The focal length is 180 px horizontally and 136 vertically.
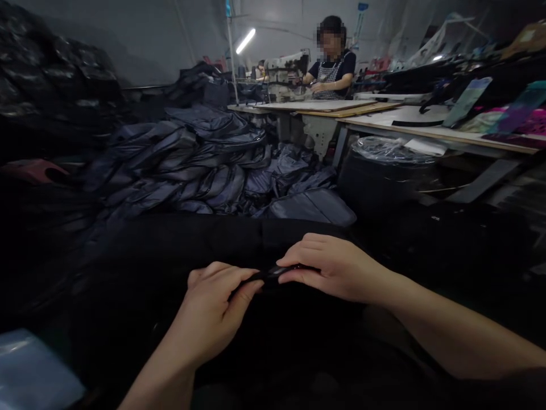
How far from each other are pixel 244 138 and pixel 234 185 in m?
0.440

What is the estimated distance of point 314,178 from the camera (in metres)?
1.176

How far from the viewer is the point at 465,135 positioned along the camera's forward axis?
2.140 feet

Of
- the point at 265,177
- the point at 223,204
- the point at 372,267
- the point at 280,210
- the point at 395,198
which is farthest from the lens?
the point at 265,177

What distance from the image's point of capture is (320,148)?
4.353 ft

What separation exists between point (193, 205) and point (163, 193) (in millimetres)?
223

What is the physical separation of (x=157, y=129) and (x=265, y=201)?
33.74 inches

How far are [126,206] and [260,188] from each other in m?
0.840

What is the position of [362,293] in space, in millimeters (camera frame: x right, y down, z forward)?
(89, 117, 175)

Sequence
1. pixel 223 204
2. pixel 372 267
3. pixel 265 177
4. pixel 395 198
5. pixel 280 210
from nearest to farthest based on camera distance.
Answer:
pixel 372 267
pixel 280 210
pixel 395 198
pixel 223 204
pixel 265 177

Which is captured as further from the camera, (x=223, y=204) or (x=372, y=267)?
(x=223, y=204)

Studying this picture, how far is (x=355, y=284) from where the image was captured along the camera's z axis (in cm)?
17.5

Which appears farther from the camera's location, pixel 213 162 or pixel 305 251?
pixel 213 162

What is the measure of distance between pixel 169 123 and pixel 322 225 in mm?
1262

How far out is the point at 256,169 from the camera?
4.437 feet

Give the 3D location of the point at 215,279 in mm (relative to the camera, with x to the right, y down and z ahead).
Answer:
(-64, 109, 200)

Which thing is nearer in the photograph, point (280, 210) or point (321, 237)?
point (321, 237)

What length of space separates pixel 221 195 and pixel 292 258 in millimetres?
1062

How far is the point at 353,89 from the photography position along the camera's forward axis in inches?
199.83

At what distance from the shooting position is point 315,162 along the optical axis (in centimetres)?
135.3

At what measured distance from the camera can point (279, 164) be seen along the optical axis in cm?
124.3

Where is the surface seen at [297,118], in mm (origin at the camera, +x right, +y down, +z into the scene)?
(274, -1248, 1969)

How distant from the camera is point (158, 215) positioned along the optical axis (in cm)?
112.5
